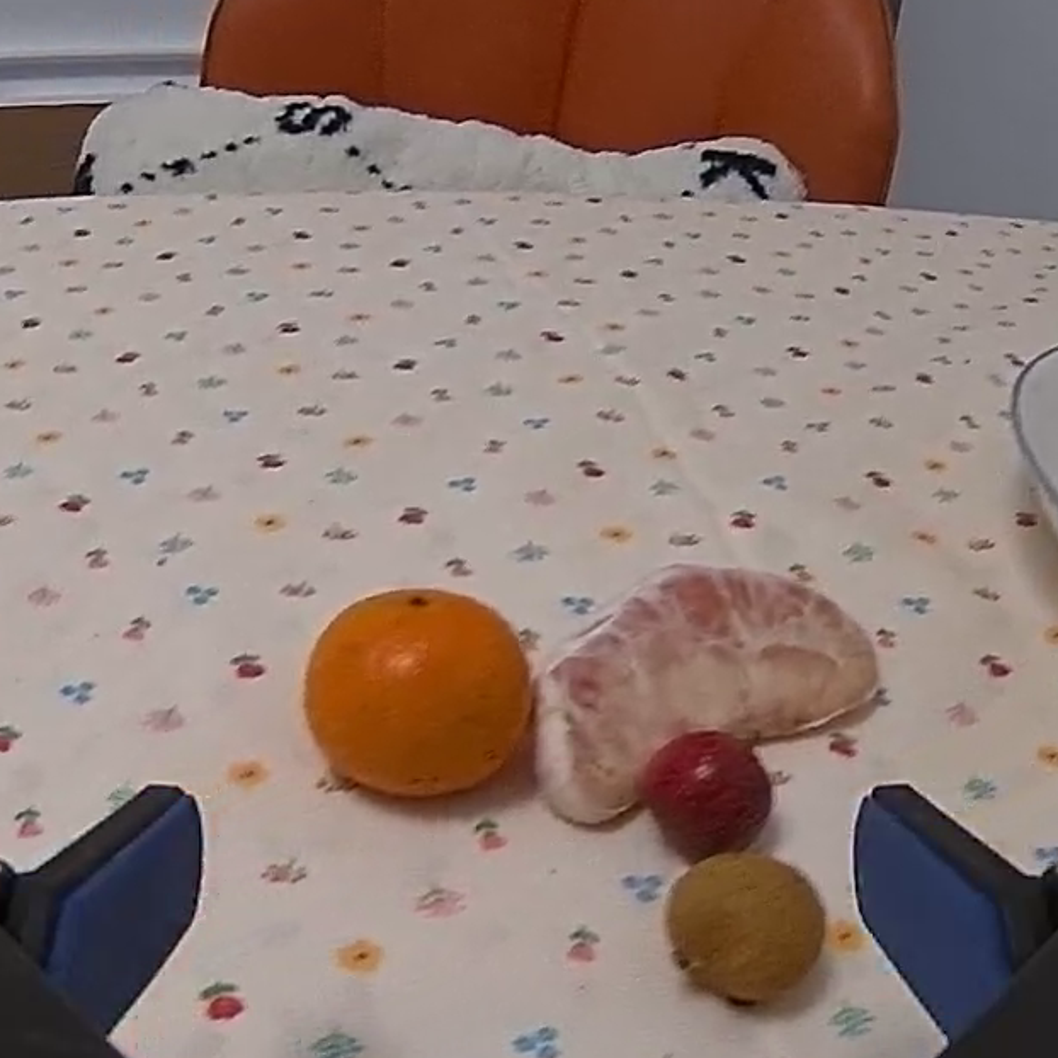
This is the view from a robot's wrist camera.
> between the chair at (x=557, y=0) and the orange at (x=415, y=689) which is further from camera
the chair
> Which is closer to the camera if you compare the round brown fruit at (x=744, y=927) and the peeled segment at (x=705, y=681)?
the round brown fruit
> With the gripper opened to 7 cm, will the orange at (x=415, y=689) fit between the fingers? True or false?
true
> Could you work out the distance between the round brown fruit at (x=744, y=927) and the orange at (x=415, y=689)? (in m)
0.073 m
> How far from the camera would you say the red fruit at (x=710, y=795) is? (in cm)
22.8 cm
